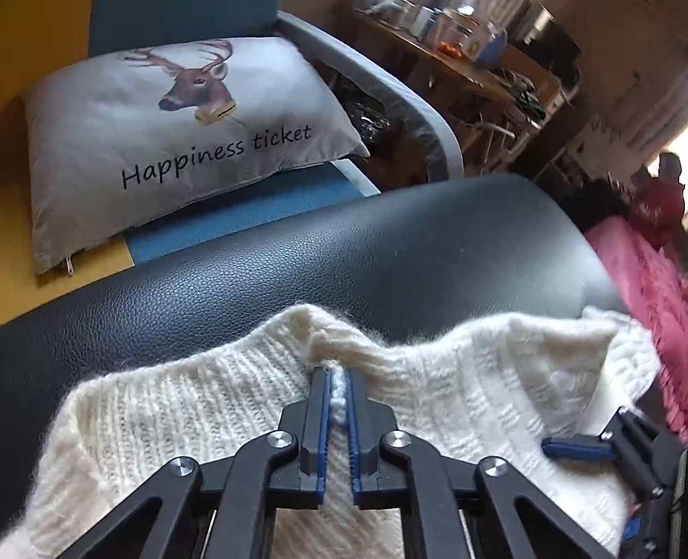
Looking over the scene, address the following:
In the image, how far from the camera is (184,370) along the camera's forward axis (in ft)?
0.369

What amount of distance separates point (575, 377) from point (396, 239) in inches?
6.33

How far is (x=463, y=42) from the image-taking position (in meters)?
0.867

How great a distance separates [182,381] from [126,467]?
4.4 cm

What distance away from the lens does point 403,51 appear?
0.800 meters

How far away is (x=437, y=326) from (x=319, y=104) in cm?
42.9

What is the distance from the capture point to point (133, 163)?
0.945 feet

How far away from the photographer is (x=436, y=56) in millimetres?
704

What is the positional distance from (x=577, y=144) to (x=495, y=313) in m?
2.820

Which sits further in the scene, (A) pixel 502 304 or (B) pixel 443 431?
(A) pixel 502 304

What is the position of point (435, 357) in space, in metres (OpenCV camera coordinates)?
(0.044, 0.038, 0.147)

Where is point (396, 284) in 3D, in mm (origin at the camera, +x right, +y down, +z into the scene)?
(32, 3, 190)

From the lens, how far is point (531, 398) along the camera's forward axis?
164 mm

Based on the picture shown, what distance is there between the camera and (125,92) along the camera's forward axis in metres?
0.277

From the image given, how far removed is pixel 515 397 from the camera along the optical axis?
159 mm

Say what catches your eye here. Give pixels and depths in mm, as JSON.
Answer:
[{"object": "black leather seat", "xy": [291, 261], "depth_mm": 166}, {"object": "deer pillow", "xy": [177, 138], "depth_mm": 318}]

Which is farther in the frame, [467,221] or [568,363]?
[467,221]
